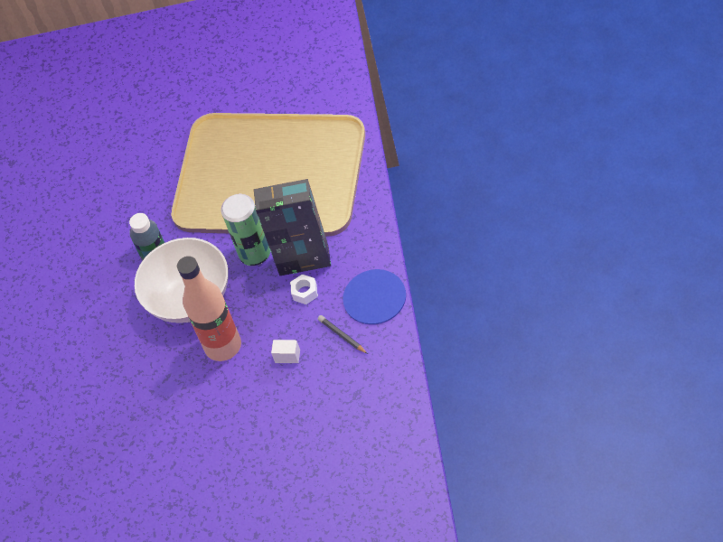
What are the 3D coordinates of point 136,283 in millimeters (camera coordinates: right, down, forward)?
(-355, 19, 2596)

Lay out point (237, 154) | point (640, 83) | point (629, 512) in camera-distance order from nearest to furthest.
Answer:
point (237, 154) → point (629, 512) → point (640, 83)

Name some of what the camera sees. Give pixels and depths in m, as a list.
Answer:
- box [292, 227]: 2.525 m
- tray [268, 160]: 2.759 m

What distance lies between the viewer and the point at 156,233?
263.5 cm

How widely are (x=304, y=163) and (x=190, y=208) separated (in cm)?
20.3

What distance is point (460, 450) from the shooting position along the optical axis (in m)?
3.10

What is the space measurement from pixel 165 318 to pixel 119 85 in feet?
1.79

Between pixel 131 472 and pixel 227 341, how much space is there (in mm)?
246

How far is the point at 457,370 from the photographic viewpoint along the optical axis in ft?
10.47

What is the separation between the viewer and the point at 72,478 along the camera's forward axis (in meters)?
2.49

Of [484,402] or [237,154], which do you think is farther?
[484,402]

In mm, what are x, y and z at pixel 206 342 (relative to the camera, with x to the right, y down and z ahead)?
(-237, 110, 2520)

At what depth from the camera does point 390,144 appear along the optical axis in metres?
3.41

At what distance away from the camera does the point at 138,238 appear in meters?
2.63

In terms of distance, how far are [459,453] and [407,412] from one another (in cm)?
65.5

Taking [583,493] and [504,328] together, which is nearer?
[583,493]

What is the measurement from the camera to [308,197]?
247.5 centimetres

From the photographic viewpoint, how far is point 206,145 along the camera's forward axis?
2.80 meters
